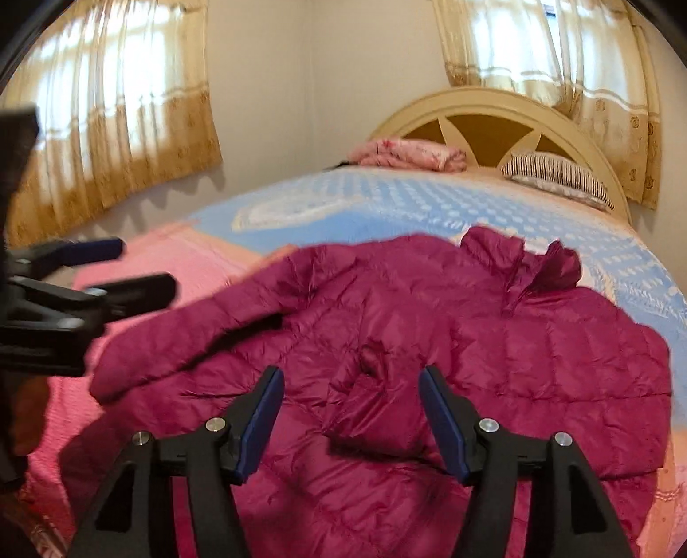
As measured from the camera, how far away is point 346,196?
757 mm

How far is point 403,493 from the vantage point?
0.393 ft

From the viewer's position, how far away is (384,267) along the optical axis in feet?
1.040

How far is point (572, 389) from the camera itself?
14.8 centimetres

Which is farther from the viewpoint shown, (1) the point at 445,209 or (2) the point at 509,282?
(1) the point at 445,209

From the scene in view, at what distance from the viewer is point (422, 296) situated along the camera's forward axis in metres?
0.282

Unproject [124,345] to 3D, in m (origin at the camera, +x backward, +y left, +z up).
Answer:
(-0.235, 0.256, -0.071)

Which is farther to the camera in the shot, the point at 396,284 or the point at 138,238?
the point at 138,238

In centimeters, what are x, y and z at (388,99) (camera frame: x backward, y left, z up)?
(-162.0, -30.5, 128.4)

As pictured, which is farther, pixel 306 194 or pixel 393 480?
pixel 306 194

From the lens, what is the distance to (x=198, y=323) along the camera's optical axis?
0.843 ft

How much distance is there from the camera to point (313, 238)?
489 mm

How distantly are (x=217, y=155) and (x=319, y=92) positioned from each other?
3.530 ft

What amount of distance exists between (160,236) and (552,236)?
3.280ft

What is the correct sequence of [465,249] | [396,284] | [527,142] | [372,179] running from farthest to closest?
[527,142], [372,179], [465,249], [396,284]

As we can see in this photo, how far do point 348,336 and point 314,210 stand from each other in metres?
0.472

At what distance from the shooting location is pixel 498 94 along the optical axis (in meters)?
1.111

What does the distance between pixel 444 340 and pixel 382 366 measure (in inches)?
2.64

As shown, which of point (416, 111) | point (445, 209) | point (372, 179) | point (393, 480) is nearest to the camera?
point (393, 480)

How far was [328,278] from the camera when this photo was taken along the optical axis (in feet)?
0.989

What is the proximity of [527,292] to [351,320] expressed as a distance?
0.226 metres

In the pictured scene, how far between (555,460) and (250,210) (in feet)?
2.571

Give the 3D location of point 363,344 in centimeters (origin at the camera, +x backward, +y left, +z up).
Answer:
(-22.1, -1.6, -5.4)
